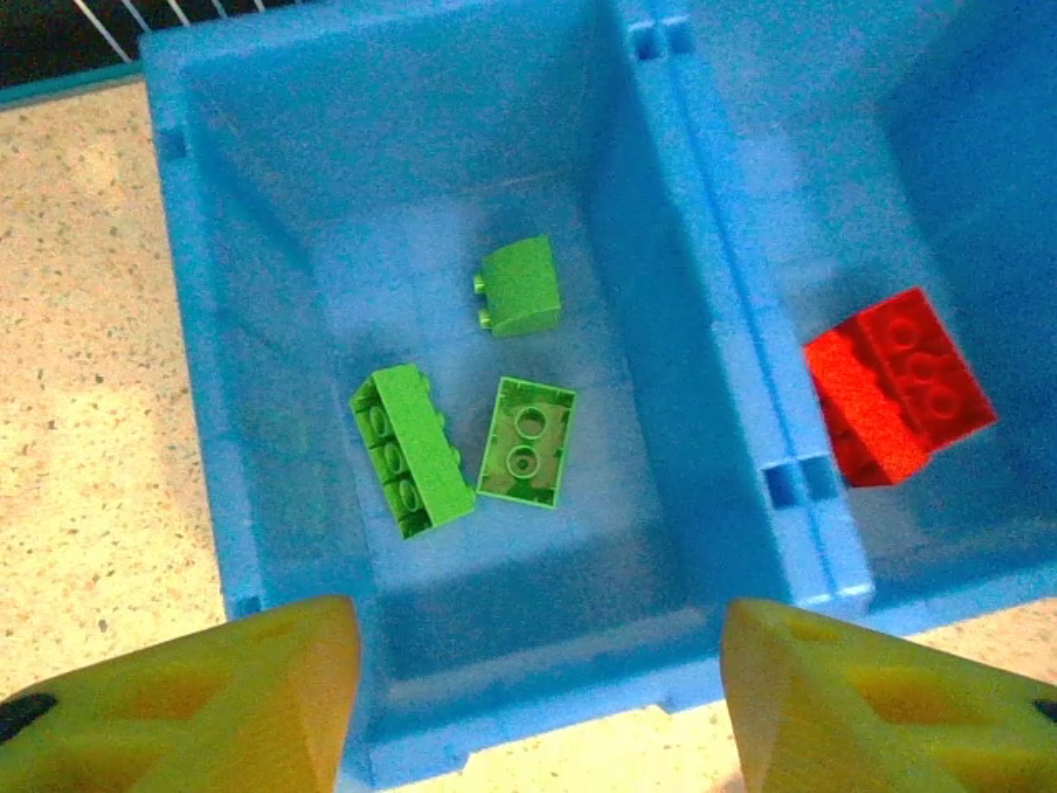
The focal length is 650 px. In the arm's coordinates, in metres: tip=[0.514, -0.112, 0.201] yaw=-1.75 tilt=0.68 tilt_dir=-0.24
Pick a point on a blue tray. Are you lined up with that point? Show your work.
Blue tray: at (644, 331)
Spot straight below the gripper: (516, 566)
Error right in the image ≈ 0.047 m
Error up in the image ≈ 0.089 m
Image right, in the arm's axes = (cos(yaw), sin(yaw)) = (cos(-1.75), sin(-1.75)) = (-0.178, -0.984)
Image up, in the arm's axes = (-sin(yaw), cos(yaw)) = (0.984, -0.178)
Move = error right × image right + error up × image up = 0.047 × (-0.178, -0.984) + 0.089 × (0.984, -0.178) = (0.079, -0.062) m
Goal = tip + move = (0.514, -0.112) + (0.079, -0.062) = (0.593, -0.174) m
Distance to move = √(0.079² + (-0.062)²) = 0.100 m
Lined up (within 0.02 m)? 0.100 ≥ 0.02, so no
